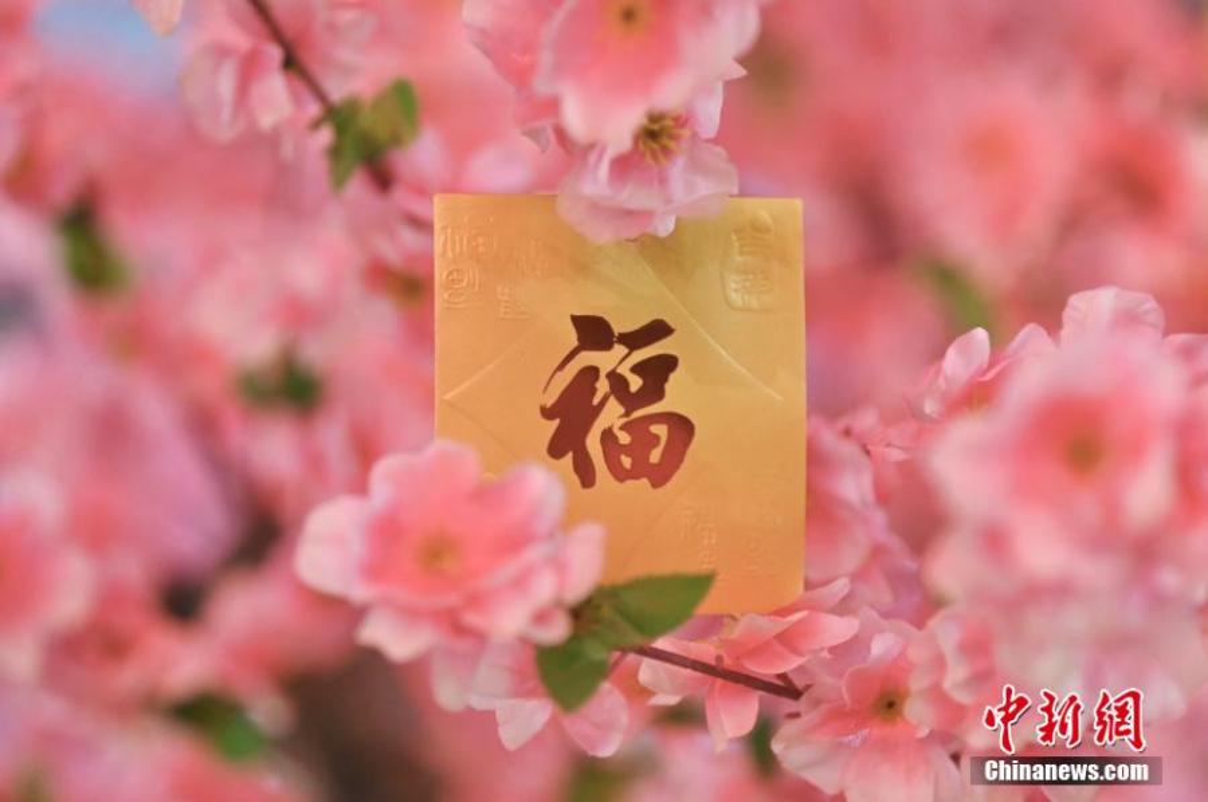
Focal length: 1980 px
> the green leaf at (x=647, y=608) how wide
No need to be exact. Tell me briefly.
That'd be about 1 centimeter.
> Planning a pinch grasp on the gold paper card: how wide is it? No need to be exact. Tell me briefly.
8 centimeters, roughly.
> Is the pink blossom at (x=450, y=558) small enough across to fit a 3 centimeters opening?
no
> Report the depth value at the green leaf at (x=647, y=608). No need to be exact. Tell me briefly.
Estimated at 36 centimeters.
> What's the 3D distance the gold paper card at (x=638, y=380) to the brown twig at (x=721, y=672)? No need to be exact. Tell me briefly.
About 6 centimeters.
